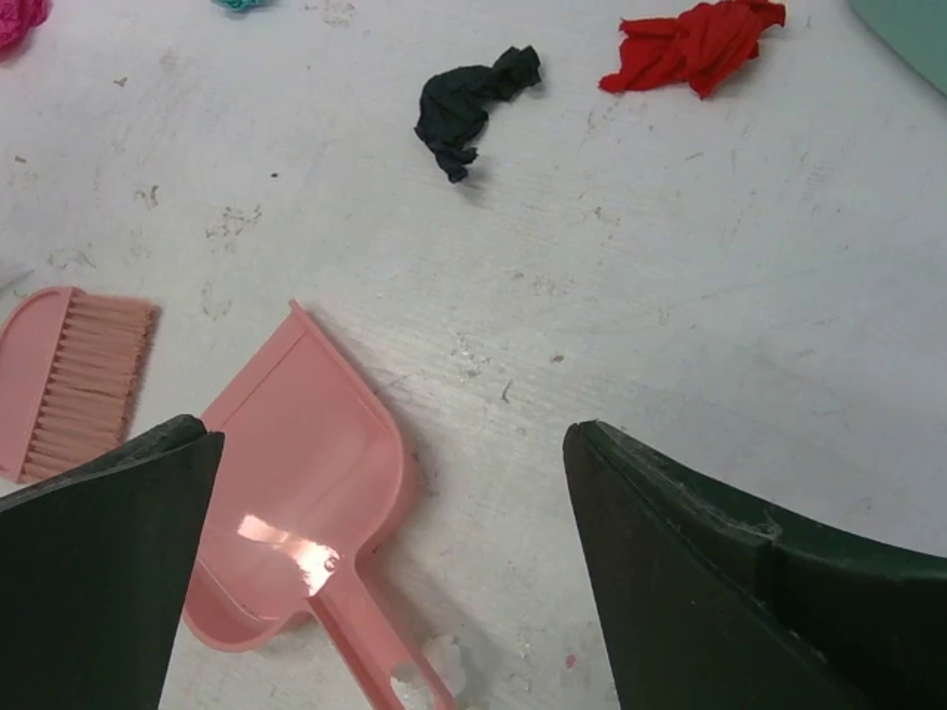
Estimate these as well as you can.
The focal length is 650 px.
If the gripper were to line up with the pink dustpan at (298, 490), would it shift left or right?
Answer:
left
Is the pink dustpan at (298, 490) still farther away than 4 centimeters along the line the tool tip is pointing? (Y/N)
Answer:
Y
